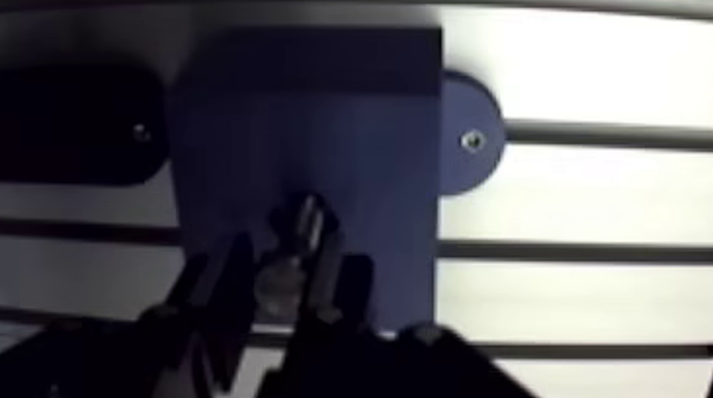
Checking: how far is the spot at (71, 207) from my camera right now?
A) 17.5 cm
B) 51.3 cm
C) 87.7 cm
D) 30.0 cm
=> D
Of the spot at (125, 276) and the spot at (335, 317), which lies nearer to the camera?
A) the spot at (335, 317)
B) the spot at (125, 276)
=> A
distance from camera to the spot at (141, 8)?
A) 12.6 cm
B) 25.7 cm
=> B
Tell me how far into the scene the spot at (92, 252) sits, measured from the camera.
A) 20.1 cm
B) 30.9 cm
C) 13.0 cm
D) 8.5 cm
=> B
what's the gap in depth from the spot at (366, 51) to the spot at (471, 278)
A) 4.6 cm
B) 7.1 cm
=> B
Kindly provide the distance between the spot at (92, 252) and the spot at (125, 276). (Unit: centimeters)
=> 1.8 cm
